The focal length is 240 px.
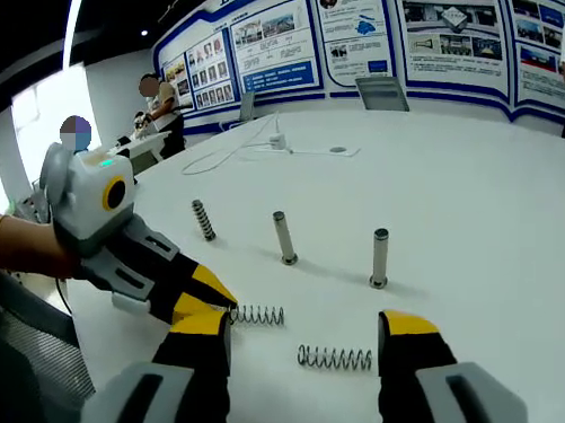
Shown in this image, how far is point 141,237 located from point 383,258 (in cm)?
21.1

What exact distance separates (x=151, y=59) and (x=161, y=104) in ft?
8.827

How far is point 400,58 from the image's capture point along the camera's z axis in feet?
5.074

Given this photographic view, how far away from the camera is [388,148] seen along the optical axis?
0.490 meters

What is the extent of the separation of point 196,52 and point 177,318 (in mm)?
3900

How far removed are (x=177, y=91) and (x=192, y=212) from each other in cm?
429.3

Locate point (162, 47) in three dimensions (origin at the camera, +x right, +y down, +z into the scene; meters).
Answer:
(-2.358, -3.015, 3.270)

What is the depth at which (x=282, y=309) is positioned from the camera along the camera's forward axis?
0.625 ft

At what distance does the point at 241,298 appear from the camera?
21.6 centimetres

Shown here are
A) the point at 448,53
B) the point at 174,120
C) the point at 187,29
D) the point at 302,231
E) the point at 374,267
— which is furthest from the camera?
the point at 187,29

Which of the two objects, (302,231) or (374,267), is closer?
(374,267)

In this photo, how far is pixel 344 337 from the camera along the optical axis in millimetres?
159

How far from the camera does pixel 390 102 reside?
4.437ft

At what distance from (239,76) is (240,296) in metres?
3.122

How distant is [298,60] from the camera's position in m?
2.138

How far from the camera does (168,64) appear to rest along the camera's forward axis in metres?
3.414

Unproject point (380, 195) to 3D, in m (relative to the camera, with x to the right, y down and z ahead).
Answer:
(0.142, -0.022, 0.324)

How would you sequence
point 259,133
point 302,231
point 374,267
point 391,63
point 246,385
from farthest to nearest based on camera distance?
point 391,63 > point 259,133 > point 302,231 > point 374,267 > point 246,385

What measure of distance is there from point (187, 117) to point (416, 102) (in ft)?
12.178

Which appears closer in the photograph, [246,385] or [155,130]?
[246,385]

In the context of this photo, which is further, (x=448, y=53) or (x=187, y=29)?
(x=187, y=29)

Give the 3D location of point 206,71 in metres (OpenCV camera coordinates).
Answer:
(-1.177, -2.053, 2.969)

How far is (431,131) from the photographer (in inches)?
22.47
